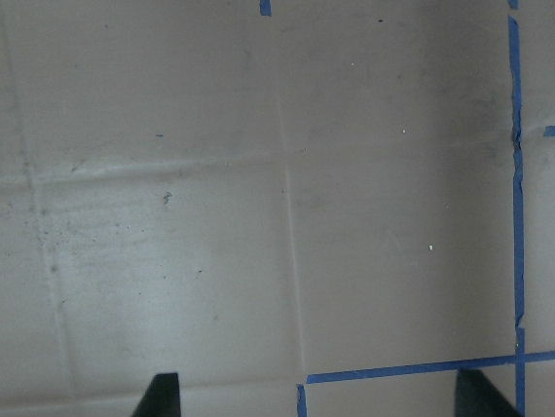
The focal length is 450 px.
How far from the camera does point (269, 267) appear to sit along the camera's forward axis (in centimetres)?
46.5

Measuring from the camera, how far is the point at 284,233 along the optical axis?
461 millimetres

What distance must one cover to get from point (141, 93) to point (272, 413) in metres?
0.36

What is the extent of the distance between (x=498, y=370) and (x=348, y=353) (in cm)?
16.5

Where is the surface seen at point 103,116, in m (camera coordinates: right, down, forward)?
(-0.170, -0.090, 0.445)

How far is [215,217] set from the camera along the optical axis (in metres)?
0.46

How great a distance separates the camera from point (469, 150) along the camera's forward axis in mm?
450

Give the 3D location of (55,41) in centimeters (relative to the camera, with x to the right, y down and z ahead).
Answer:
(-21.2, -16.0, 43.6)

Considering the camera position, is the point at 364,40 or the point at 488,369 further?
the point at 488,369

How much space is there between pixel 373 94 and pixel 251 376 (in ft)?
1.04

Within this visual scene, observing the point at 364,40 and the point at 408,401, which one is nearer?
the point at 364,40

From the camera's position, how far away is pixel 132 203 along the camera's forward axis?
45.6cm

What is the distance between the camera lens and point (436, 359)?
1.567ft

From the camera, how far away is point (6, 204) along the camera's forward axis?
1.494ft

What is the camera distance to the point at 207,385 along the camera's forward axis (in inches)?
18.94

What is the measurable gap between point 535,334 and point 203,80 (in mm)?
435

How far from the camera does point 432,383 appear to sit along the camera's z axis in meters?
0.48

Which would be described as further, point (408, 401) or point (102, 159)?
point (408, 401)

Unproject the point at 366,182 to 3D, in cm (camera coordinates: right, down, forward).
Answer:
(9.0, -2.6, 45.4)

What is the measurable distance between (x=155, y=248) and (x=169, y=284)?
0.133 feet

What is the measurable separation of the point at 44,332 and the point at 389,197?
0.39m
